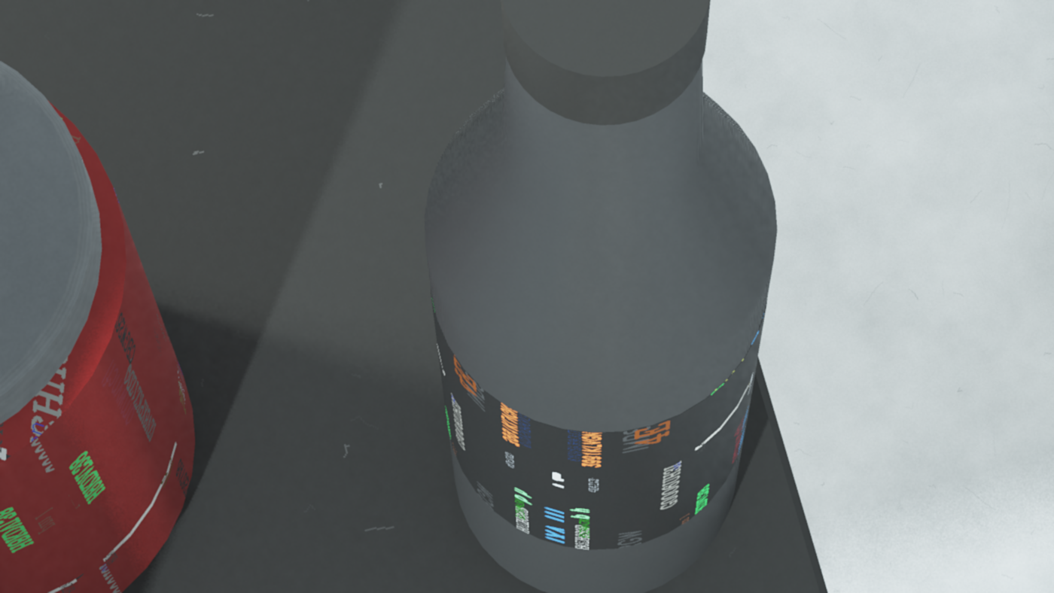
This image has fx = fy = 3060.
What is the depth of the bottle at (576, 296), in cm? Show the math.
Real span ≈ 5.7 cm
Edges: (431, 296), (767, 296)
Span in the image = 767 - 431 = 336 px
Depth = focal length × real span / span in the image = 3060 × 5.7 / 336 = 51.9 cm
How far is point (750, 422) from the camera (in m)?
0.652
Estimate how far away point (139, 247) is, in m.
0.668
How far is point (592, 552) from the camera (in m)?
0.604
